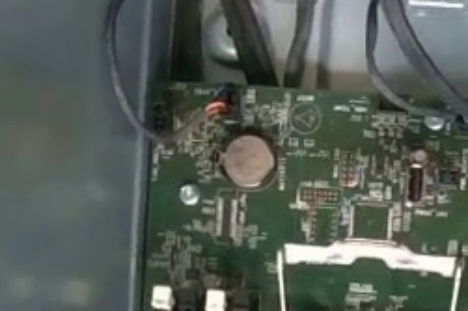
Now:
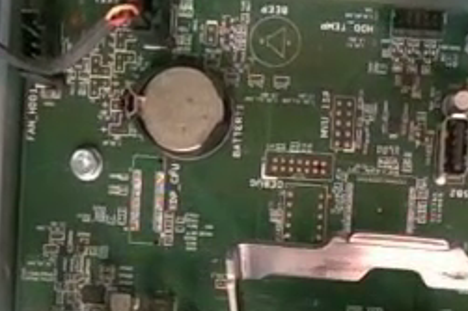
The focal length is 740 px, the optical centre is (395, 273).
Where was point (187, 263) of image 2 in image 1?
[250, 256]
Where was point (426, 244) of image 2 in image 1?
[399, 244]
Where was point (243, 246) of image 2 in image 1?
[286, 245]
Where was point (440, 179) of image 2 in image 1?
[408, 204]
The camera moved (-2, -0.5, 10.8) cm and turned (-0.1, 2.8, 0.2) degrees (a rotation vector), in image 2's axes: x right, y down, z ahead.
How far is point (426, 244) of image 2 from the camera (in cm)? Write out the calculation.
Same point in image 1: (399, 244)
Lens distortion: small
Corrected for the turn = (399, 244) rotated by (0.1, -2.8, -0.2) degrees = (363, 243)
Shift in x = 363 - 426 = -63 px
Pixels from centre = 363 - 395 = -32 px
Depth = (focal length · move right - pixels from centre · move ahead) / shift = (740 · (-2) - (-32) · 10.8) / (-63) = (-1480 - (-345.6)) / (-63) = -1134.4 / (-63) = 18.0 cm
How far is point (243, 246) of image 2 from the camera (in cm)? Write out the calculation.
Same point in image 1: (286, 245)
Lens distortion: small
Corrected for the turn = (286, 245) rotated by (0.1, -2.8, -0.2) degrees = (249, 244)
Shift in x = 249 - 243 = 6 px, too small to triangulate
Depth ≈ 18.1 cm
